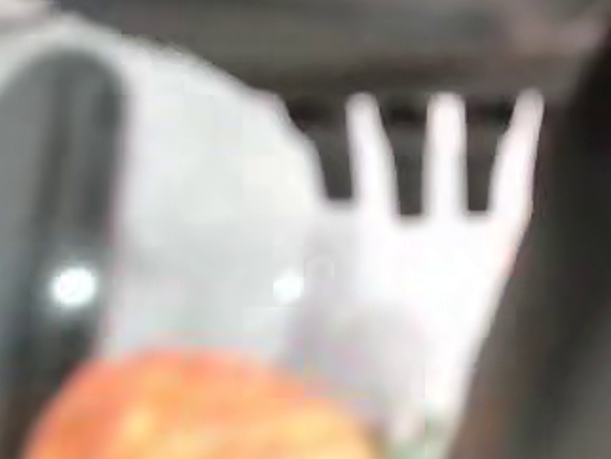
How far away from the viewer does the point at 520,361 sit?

approx. 6.2 cm

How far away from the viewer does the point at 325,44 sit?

approx. 6.7 cm

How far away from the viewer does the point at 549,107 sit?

approx. 7.3 cm

